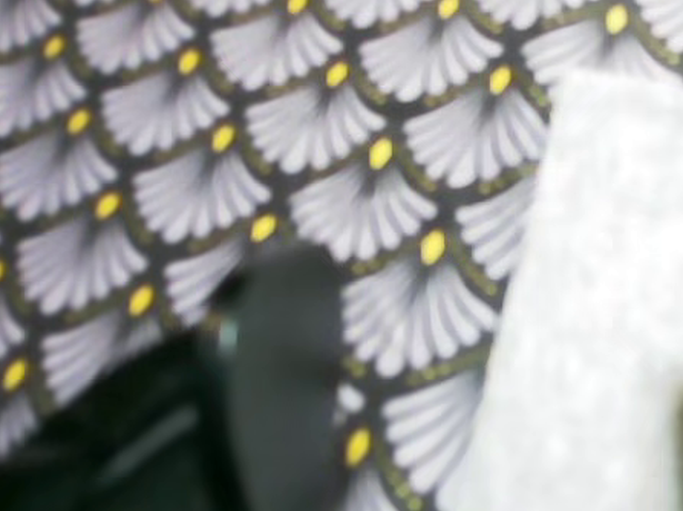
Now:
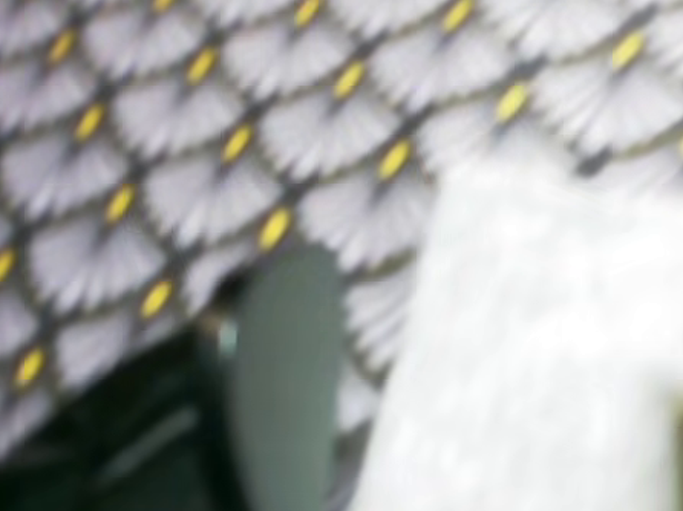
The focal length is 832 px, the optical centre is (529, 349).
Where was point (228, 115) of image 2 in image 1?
[218, 109]
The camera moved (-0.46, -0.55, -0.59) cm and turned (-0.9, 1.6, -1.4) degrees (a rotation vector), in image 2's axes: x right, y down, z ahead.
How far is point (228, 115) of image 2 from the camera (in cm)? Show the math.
Same point in image 1: (218, 109)
Lens distortion: small
Without the rotation = (218, 109) rotated by (0.9, -1.6, 1.4) degrees = (196, 84)
Parallax in x = 196 - 228 = -32 px
Pixels from centre = 196 - 529 = -333 px
Depth = (focal length · move right - pixels from centre · move ahead) / parallax = (832 · (-0.46) - (-333) · (-0.59)) / (-32) = (-382.72 - 196.47) / (-32) = -579.19 / (-32) = 18.1 cm
